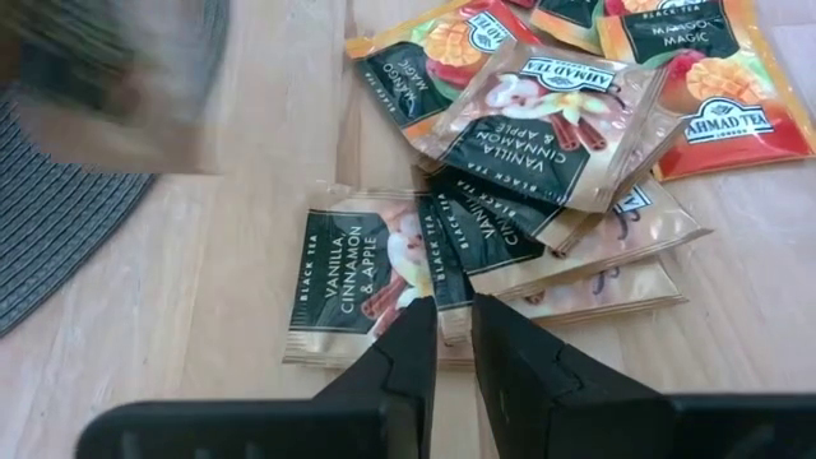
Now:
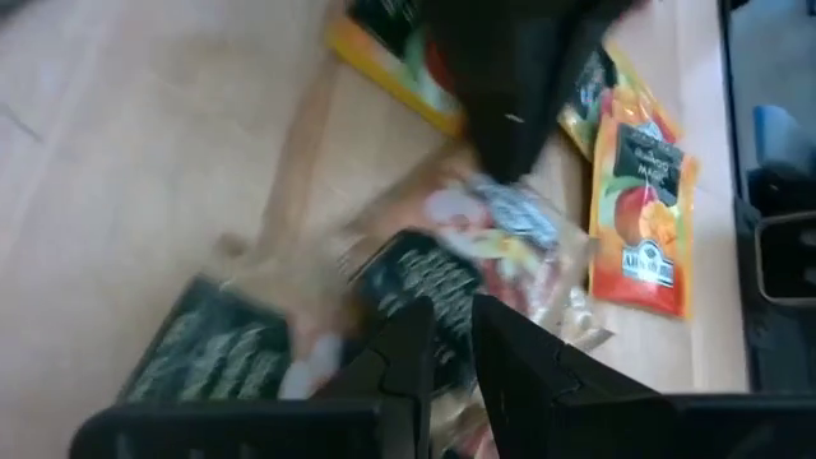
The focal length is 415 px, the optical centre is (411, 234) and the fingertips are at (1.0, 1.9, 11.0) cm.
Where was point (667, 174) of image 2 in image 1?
[707, 29]
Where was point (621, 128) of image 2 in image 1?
[625, 19]
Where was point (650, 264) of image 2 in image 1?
[726, 120]
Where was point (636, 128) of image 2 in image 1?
[646, 10]
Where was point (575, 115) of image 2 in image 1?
[574, 27]
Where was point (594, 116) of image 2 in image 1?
[594, 21]
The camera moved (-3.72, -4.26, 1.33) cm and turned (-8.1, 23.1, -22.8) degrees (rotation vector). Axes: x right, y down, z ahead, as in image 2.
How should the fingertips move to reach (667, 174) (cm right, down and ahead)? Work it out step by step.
In image 1: (707, 29)
Lens distortion: small
With the camera's turn undone = (707, 29) rotated by (8.1, -23.1, 22.8) degrees = (569, 88)
Parallax in x = 569 − 667 = -98 px
Pixels from centre = 569 − 411 = 158 px
Depth = (focal length × move right − pixels from centre × move ahead) ÷ parallax = (415 × (-3.72) − 158 × 1.33) ÷ (-98) = (-1543.8 − 210.14) ÷ (-98) = -1753.94 ÷ (-98) = 17.9 cm
Right of the camera ≈ 11.2 cm
Down from the camera ≈ -2.6 cm
Offset = (right, down, depth) − fingertips = (11.2, -2.6, 17.9) − (1.0, 1.9, 11.0) = (10.2, -4.5, 6.9) cm
If I closed now, would that point be between the fingertips? no
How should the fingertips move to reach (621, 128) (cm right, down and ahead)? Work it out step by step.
In image 1: (625, 19)
Lens distortion: small
With the camera's turn undone = (625, 19) rotated by (8.1, -23.1, 22.8) degrees = (521, 42)
Parallax in x = 521 − 621 = -100 px
Pixels from centre = 521 − 411 = 110 px
Depth = (focal length × move right − pixels from centre × move ahead) ÷ parallax = (415 × (-3.72) − 110 × 1.33) ÷ (-100) = (-1543.8 − 146.3) ÷ (-100) = -1690.1 ÷ (-100) = 16.9 cm
Right of the camera = (x − centre x) × depth ÷ focal length = (621 − 411) × 16.9 ÷ 415 = 8.6 cm
Down from the camera = (y − centre y) × depth ÷ focal length = (128 − 234) × 16.9 ÷ 415 = -4.3 cm
Offset = (right, down, depth) − fingertips = (8.6, -4.3, 16.9) − (1.0, 1.9, 11.0) = (7.6, -6.2, 5.9) cm
If I closed now, would that point be between the fingertips? no
